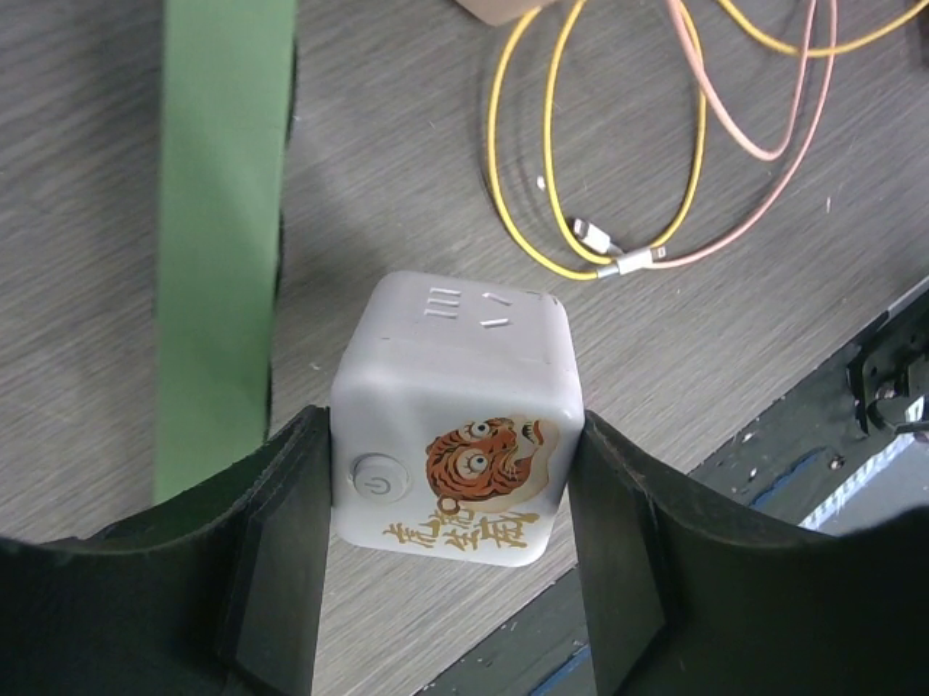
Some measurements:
In order to be centred horizontally, the green bar at (218, 218) would have to be shifted to the right.
To reach the green bar at (218, 218), the white plug at (459, 377) would have to move horizontally in the image, toward the left.
Looking at the image, the white plug at (459, 377) is positioned relative to the green bar at (218, 218) in this vertical direction: down.
